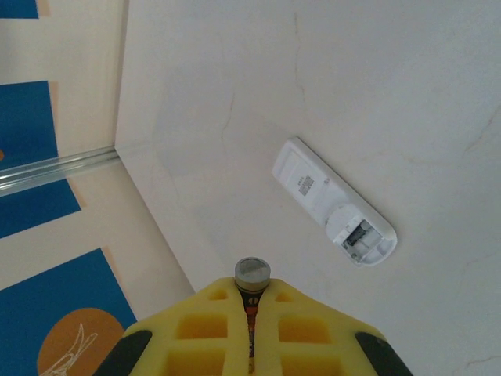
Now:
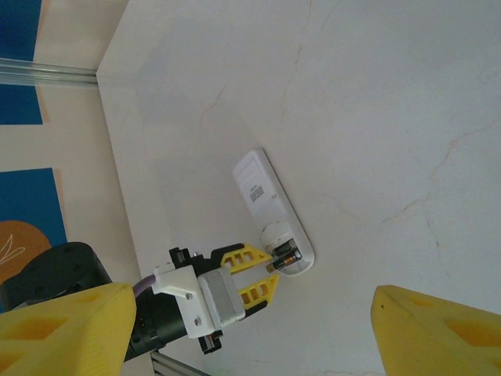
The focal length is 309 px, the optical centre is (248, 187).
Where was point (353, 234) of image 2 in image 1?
[434, 182]
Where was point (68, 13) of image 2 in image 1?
[75, 100]
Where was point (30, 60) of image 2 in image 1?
[56, 156]
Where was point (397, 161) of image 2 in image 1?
[455, 75]
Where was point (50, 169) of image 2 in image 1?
[99, 249]
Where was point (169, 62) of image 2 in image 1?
[174, 101]
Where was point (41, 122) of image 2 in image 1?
[79, 208]
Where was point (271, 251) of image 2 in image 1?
[342, 244]
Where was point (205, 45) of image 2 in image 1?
[202, 67]
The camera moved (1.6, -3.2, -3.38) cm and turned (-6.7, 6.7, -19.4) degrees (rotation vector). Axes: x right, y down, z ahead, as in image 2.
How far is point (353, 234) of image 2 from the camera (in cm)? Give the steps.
In image 1: (434, 182)
Lens distortion: small
With the camera's turn undone = (434, 182) rotated by (6.7, -6.7, 19.4) degrees = (386, 200)
Shift in y = 200 - 234 = -34 px
Pixels from centre = 200 - 187 = 13 px
Depth = (focal length * move down - pixels from centre * move ahead) / shift = (309 * (-3.2) - 13 * (-3.38)) / (-34) = (-988.8 - (-43.94)) / (-34) = -944.86 / (-34) = 27.8 cm
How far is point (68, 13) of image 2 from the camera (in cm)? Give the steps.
In image 1: (75, 100)
Lens distortion: small
With the camera's turn undone = (75, 100) rotated by (6.7, -6.7, 19.4) degrees = (65, -15)
Shift in y = -15 - 13 = -28 px
Pixels from centre = -15 - 187 = -202 px
Depth = (focal length * move down - pixels from centre * move ahead) / shift = (309 * (-3.2) - (-202) * (-3.38)) / (-28) = (-988.8 - 682.76) / (-28) = -1671.56 / (-28) = 59.7 cm
